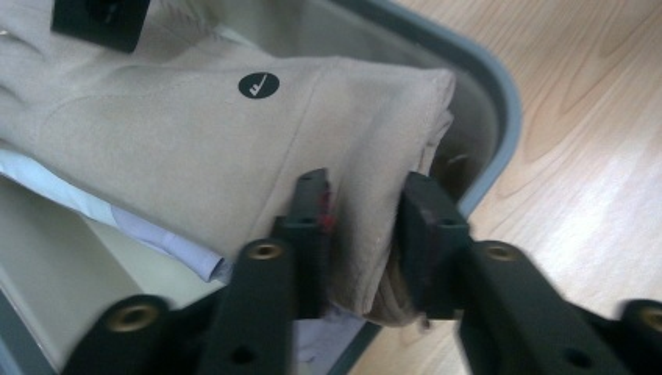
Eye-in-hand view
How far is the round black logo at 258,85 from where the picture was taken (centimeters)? 12.2 cm
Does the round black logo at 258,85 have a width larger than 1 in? no
